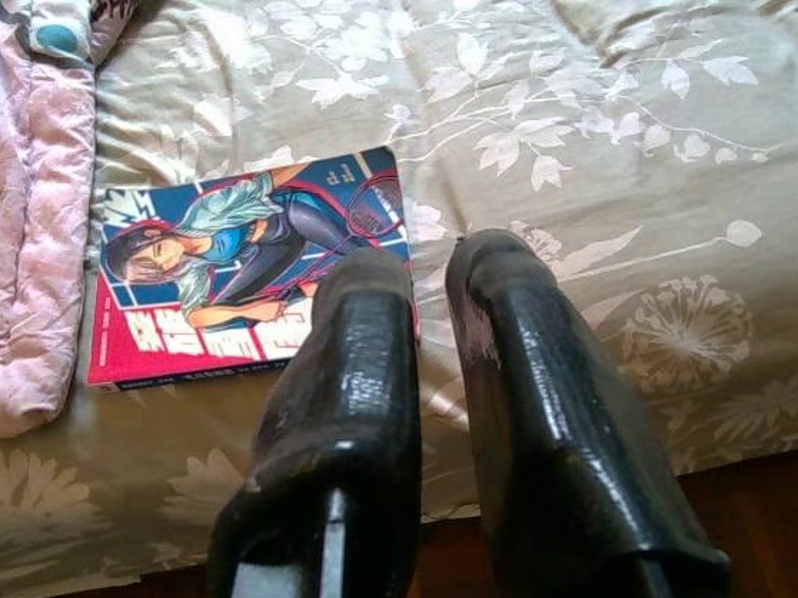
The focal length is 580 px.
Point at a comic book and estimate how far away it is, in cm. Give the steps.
Position in the image: (215, 265)
Edge pixels: (96, 292), (407, 246)
Span in pixels = sqrt((407 - 96)^2 + (292 - 246)^2) = 314 px
True span: about 20.1 cm
Distance = focal length * true span / span in pixels = 580 * 20.1 / 314 = 37.1 cm
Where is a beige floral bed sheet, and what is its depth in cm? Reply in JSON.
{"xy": [681, 153], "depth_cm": 40.4}
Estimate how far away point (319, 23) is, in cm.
48.9
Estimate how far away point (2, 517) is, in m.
0.364
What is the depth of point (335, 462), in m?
0.072
